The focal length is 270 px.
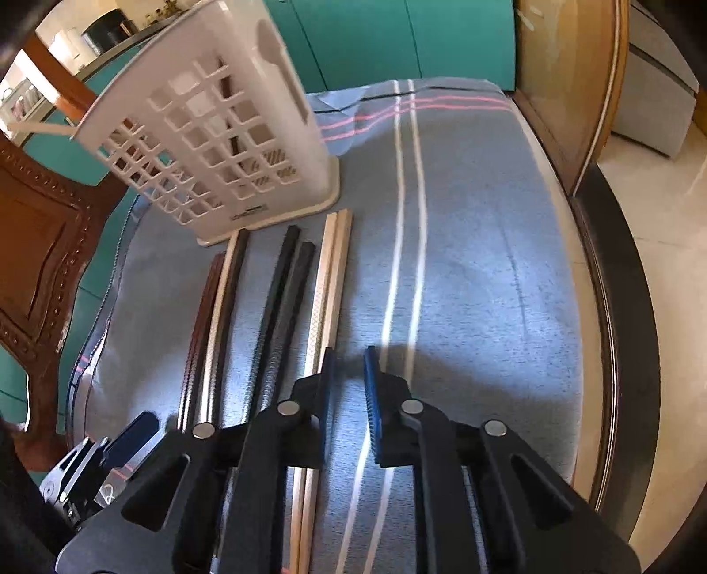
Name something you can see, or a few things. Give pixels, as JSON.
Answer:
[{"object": "teal wall", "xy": [397, 39]}, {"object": "carved wooden chair", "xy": [39, 238]}]

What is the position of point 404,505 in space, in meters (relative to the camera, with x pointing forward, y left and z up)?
(0.091, -0.025, -0.097)

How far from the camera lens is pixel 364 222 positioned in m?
0.164

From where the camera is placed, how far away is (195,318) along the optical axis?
17.7cm

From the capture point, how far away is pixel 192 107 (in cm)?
10.1

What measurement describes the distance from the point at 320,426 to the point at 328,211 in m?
0.140

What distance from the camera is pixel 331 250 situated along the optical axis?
0.516 feet

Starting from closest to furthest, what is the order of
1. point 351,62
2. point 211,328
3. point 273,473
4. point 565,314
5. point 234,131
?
1. point 273,473
2. point 565,314
3. point 234,131
4. point 211,328
5. point 351,62

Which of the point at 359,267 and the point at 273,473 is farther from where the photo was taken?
the point at 359,267

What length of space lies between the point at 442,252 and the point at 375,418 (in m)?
0.092

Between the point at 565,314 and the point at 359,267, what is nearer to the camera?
the point at 565,314

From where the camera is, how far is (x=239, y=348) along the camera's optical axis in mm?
156

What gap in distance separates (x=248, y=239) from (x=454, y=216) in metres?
0.145

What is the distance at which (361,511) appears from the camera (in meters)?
0.095

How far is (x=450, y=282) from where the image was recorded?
12.9 cm

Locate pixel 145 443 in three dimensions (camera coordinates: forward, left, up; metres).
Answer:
(0.129, 0.145, -0.111)

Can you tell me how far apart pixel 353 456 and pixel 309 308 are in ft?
0.272

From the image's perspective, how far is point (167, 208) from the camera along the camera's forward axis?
0.557 ft
